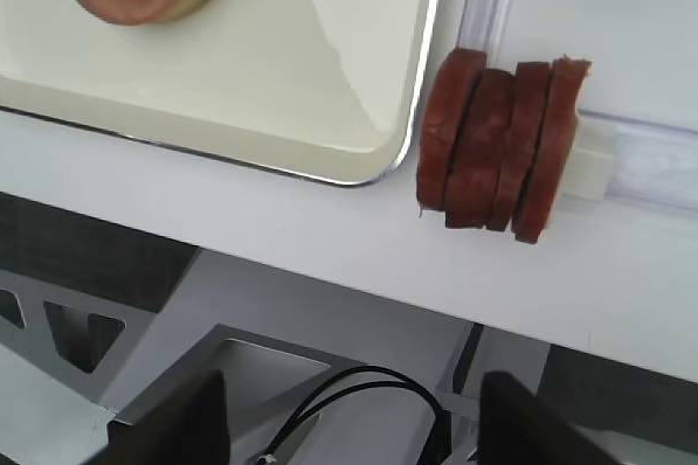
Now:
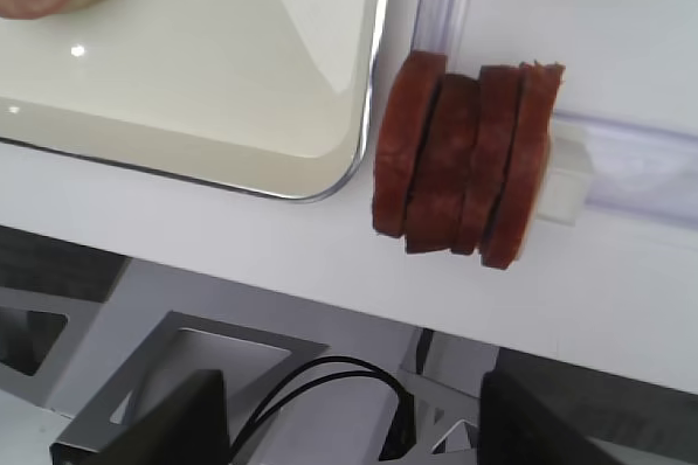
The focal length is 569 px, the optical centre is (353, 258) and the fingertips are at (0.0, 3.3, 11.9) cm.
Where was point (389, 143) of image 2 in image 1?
[433, 117]
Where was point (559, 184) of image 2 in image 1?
[586, 164]
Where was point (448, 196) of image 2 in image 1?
[485, 170]
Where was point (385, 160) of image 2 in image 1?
[429, 131]
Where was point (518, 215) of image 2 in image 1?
[547, 184]
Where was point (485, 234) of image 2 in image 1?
[517, 205]
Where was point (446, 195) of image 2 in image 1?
[483, 169]
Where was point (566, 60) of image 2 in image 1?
[593, 58]
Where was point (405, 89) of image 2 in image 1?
[449, 73]
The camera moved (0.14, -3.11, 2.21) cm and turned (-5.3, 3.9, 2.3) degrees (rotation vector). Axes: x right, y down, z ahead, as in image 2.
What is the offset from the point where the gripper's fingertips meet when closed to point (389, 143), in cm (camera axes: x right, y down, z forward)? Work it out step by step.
Same point in image 1: (433, 117)
Lens distortion: small
With the camera's turn undone = (433, 117) rotated by (5.3, -3.9, -2.3) degrees = (389, 58)
Shift in y = 58 - 143 = -85 px
Pixels from centre = 58 - 258 = -200 px
Depth = (focal length * move down - pixels from centre * move ahead) / shift = (569 * (-3.11) - (-200) * 2.21) / (-85) = (-1769.59 - (-442)) / (-85) = -1327.59 / (-85) = 15.6 cm
Right of the camera = (x - centre x) * depth / focal length = (389 - 353) * 15.6 / 569 = 1.0 cm
Down from the camera = (y - centre y) * depth / focal length = (143 - 258) * 15.6 / 569 = -3.2 cm
From the fingertips = (right, down, depth) - fingertips = (1.0, -3.2, 15.6) - (0.0, 3.3, 11.9) = (1.0, -6.5, 3.7) cm
If I closed now, would that point be between the fingertips? no
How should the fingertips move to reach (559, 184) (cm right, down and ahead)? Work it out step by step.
Same point in image 1: (586, 164)
Lens distortion: small
With the camera's turn undone = (586, 164) rotated by (5.3, -3.9, -2.3) degrees = (541, 103)
Shift in y = 103 - 184 = -81 px
Pixels from centre = 103 - 258 = -155 px
Depth = (focal length * move down - pixels from centre * move ahead) / shift = (569 * (-3.11) - (-155) * 2.21) / (-81) = (-1769.59 - (-342.55)) / (-81) = -1427.04 / (-81) = 17.6 cm
Right of the camera = (x - centre x) * depth / focal length = (559 - 353) * 17.6 / 569 = 6.4 cm
Down from the camera = (y - centre y) * depth / focal length = (184 - 258) * 17.6 / 569 = -2.3 cm
From the fingertips = (right, down, depth) - fingertips = (6.4, -2.3, 17.6) - (0.0, 3.3, 11.9) = (6.4, -5.6, 5.7) cm
If I closed now, would that point be between the fingertips? no
